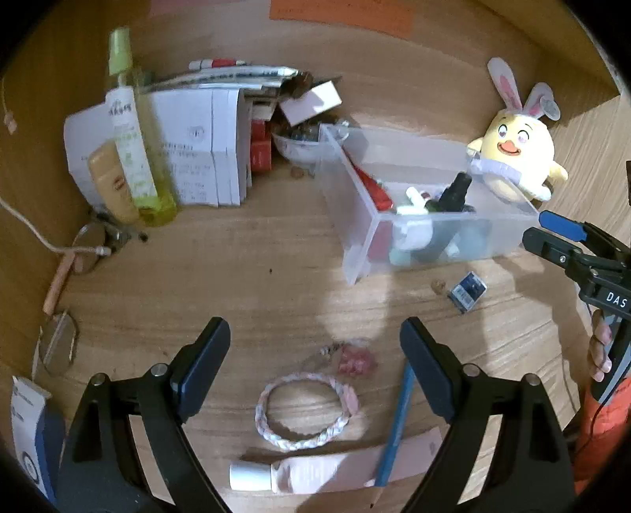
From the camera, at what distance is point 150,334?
0.511 feet

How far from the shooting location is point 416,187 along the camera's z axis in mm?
327

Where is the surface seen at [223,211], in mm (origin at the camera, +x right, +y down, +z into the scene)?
(-103, -49, 255)

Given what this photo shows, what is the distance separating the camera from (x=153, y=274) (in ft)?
0.632

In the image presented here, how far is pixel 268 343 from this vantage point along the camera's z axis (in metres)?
0.168

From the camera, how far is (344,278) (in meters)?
0.213

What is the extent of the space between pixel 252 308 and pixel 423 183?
0.304 meters

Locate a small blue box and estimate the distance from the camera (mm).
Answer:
[467, 291], 205 mm

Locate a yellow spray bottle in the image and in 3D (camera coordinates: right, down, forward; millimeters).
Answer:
(136,150), at (-166, -97, 164)

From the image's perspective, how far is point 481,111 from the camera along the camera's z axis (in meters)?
0.331

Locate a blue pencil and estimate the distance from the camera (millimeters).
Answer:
[396, 426], 119 millimeters

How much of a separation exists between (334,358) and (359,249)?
83 mm

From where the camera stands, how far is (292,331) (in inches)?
6.94

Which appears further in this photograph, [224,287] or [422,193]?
[422,193]

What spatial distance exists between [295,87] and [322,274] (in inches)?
8.46

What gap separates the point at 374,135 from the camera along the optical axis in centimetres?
26.3

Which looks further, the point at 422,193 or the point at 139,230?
the point at 422,193

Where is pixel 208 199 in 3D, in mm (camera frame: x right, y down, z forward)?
(-121, -63, 251)

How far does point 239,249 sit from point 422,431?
0.221 metres

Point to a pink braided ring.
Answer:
[306, 412]

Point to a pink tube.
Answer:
[300, 474]

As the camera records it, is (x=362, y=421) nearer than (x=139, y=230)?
Yes

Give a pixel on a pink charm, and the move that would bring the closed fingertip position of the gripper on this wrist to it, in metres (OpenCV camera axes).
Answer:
(353, 361), offset (0.028, 0.043, 0.033)
